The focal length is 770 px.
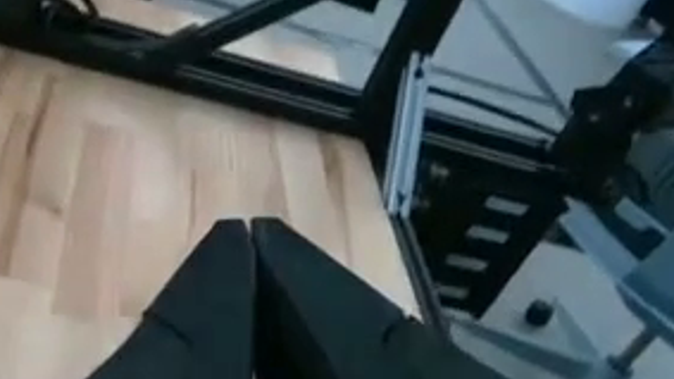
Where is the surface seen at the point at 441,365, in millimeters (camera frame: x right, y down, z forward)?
(8, 15, 70)

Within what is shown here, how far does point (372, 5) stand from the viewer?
1.063m

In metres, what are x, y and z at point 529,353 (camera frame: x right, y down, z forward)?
(0.427, 0.372, 1.942)

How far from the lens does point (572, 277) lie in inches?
93.02

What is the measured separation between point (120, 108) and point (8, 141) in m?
0.122

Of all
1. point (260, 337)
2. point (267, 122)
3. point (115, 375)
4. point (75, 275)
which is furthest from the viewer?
point (267, 122)

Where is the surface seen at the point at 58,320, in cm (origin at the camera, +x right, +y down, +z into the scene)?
(-17.0, 8.1, 45.8)

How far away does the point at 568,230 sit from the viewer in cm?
164.6

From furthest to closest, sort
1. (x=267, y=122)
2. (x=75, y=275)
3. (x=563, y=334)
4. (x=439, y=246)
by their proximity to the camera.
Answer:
(x=563, y=334), (x=439, y=246), (x=267, y=122), (x=75, y=275)

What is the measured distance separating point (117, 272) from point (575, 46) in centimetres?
420.4

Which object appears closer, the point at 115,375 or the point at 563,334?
the point at 115,375

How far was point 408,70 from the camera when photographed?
0.744 meters

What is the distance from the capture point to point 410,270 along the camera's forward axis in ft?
2.163

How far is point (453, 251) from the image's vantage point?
0.895 m

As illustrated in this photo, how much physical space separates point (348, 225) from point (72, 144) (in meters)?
0.241

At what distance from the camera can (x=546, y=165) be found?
873mm

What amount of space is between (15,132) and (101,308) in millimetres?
182

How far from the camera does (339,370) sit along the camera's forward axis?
68 mm

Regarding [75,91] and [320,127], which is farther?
[320,127]

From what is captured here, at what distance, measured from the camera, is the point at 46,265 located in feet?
1.597

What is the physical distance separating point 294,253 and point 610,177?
0.837 m

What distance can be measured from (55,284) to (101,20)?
34.8 cm

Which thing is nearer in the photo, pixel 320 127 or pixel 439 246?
pixel 320 127
